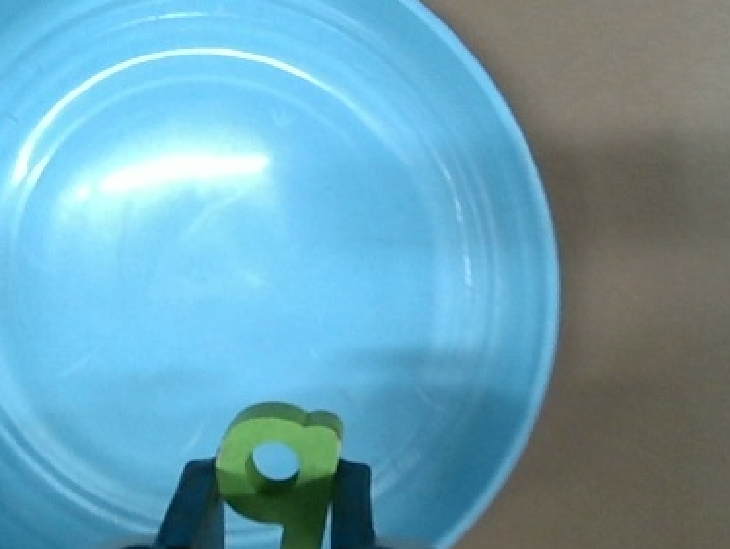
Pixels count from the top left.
Distance of the small lime green letter at (283, 470) from the lens in centimeters? Spell it out.
Sixteen centimetres.
Using depth, how far is the small lime green letter at (283, 470) from point (357, 22) in centimeters? Spell it out.
Twelve centimetres.
Find the distance between point (102, 137) and point (335, 22). In centimeters, please. Spell it out.
Eight centimetres.
From the camera, how far is point (581, 146) in centimeters? Spell it out.
Twenty-two centimetres.
Is point (121, 466) out past 17 centimetres from the camera?
Yes.
Estimate depth: point (265, 47). In centimeters, please. Spell it out.
Twenty-one centimetres.
